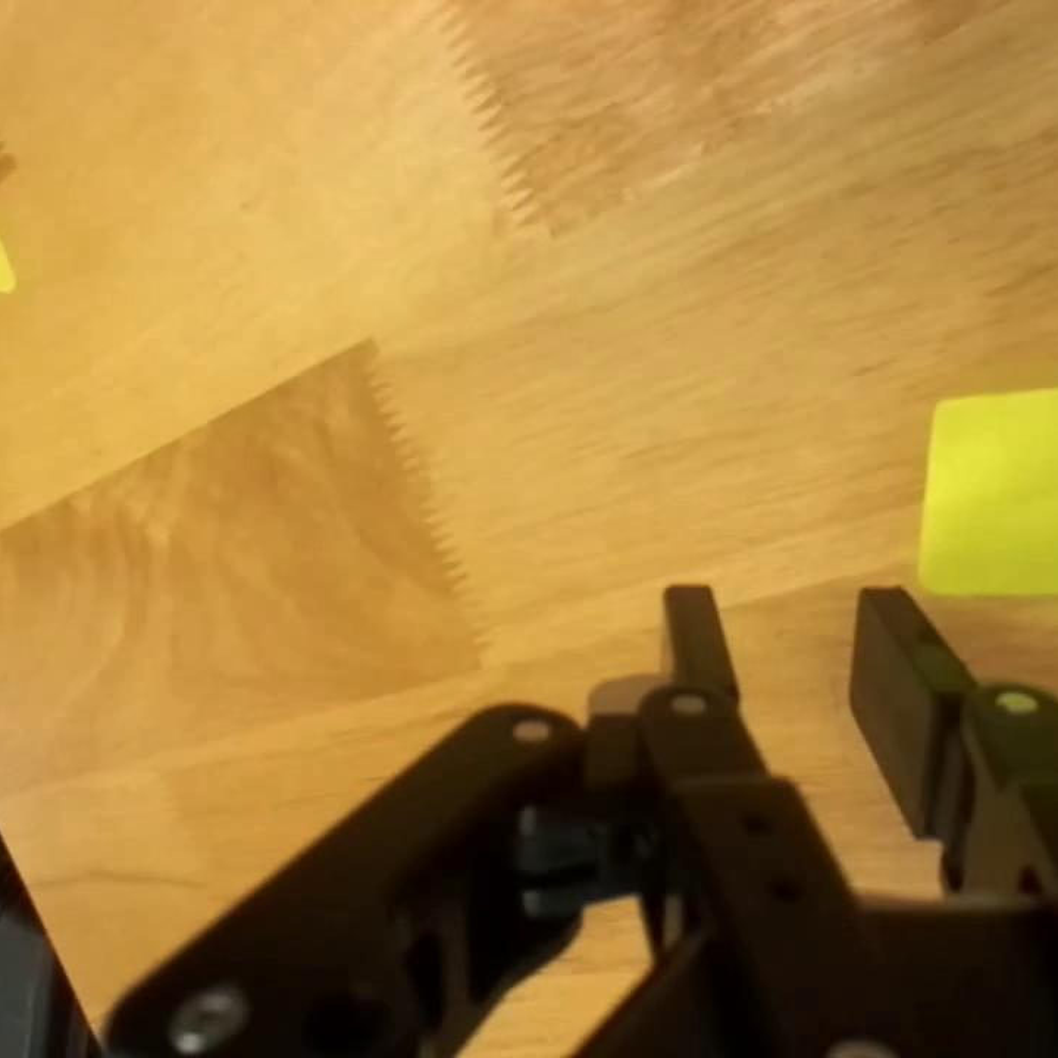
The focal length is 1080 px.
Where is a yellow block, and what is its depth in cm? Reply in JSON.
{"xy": [1044, 453], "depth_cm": 14.4}
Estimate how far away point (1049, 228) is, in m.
0.164
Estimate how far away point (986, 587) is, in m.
0.155
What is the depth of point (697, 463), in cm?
20.3
